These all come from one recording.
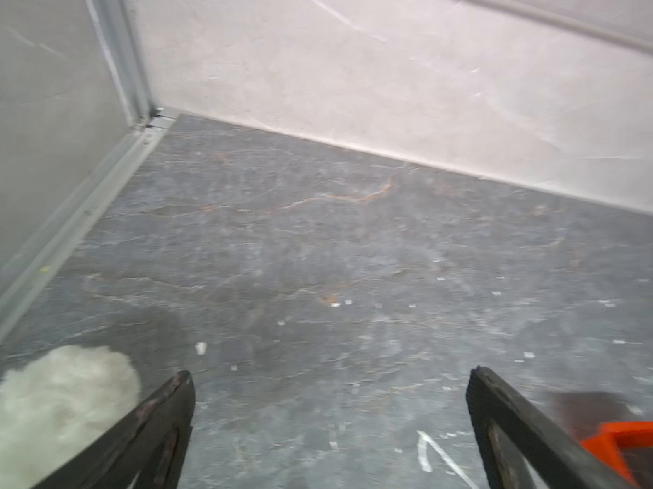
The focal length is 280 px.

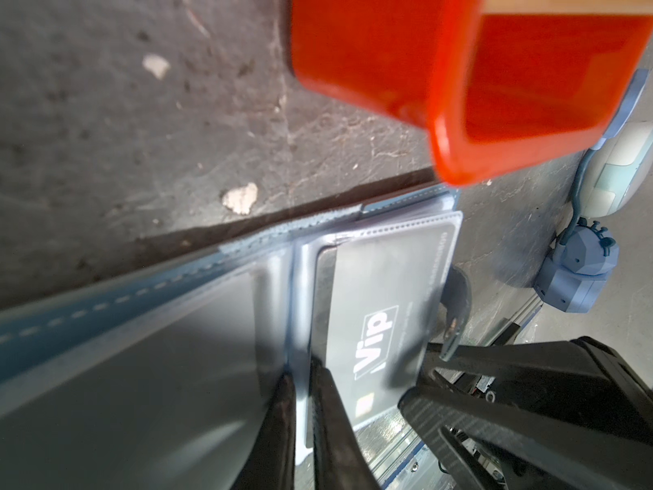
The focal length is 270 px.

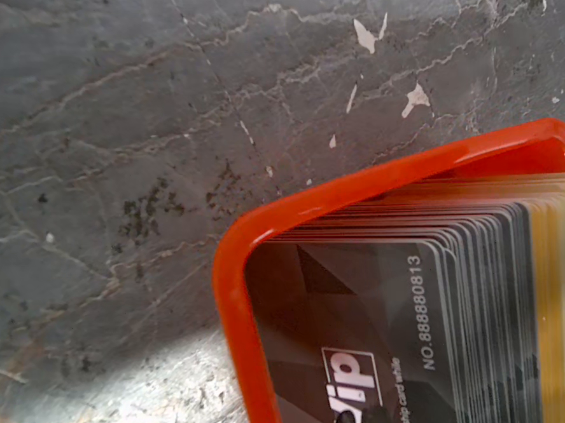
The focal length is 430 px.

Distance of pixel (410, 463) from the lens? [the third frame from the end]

9.0in, roughly.

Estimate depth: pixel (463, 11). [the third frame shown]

Estimated at 5.0in.

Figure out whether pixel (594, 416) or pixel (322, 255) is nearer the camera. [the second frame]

Pixel (322, 255) sits closer.

